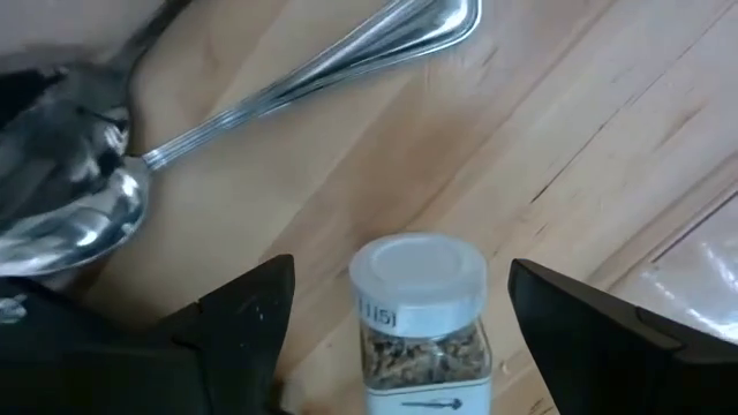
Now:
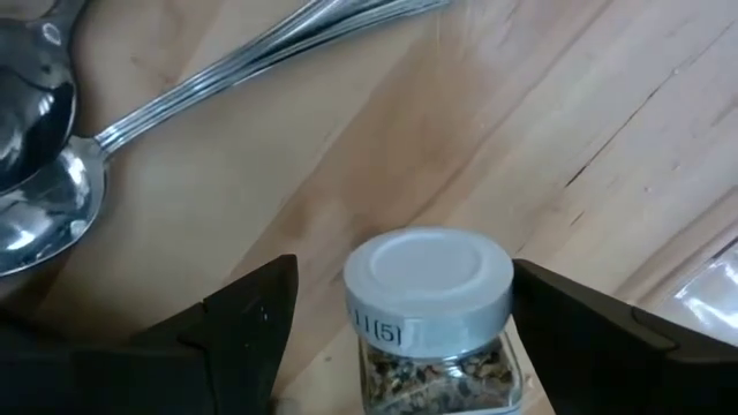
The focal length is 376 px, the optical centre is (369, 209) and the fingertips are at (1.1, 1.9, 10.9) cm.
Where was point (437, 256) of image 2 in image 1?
[424, 258]
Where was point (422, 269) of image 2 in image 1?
[412, 268]
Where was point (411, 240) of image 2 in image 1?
[405, 243]
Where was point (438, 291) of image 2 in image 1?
[426, 284]
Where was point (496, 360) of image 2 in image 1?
[471, 342]
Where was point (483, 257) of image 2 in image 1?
[463, 258]
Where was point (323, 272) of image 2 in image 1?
[329, 269]
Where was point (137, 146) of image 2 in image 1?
[176, 165]
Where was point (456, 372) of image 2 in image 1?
[438, 351]
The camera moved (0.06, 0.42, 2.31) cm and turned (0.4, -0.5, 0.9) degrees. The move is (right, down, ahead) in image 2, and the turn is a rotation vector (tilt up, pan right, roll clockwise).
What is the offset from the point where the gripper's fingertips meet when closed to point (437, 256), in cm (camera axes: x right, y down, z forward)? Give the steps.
Same point in image 1: (424, 258)
Lens distortion: small
Corrected for the turn = (424, 258) rotated by (-0.4, 0.5, -0.9) degrees = (428, 260)
Shift in x = 428 − 437 = -9 px, too small to triangulate
Estimated depth ≈ 10.1 cm
Right of the camera = (x − centre x) × depth / focal length = (437 − 369) × 10.1 / 376 = 1.8 cm
Down from the camera = (y − centre y) × depth / focal length = (256 − 209) × 10.1 / 376 = 1.3 cm
From the fingertips = (right, down, depth) − fingertips = (1.8, 1.3, 10.1) − (1.1, 1.9, 10.9) = (0.7, -0.6, -0.8) cm
Is that point where the fingertips would close? yes
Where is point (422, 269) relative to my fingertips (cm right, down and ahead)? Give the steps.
Same point in image 1: (412, 268)
Lens distortion: small
Corrected for the turn = (412, 268) rotated by (-0.4, 0.5, -0.9) degrees = (416, 270)
Shift in x = 416 − 422 = -6 px, too small to triangulate
Estimated depth ≈ 9.7 cm
Right of the camera = (x − centre x) × depth / focal length = (422 − 369) × 9.7 / 376 = 1.4 cm
Down from the camera = (y − centre y) × depth / focal length = (269 − 209) × 9.7 / 376 = 1.5 cm
From the fingertips = (right, down, depth) − fingertips = (1.4, 1.5, 9.7) − (1.1, 1.9, 10.9) = (0.3, -0.4, -1.2) cm
Is that point where the fingertips would close? yes
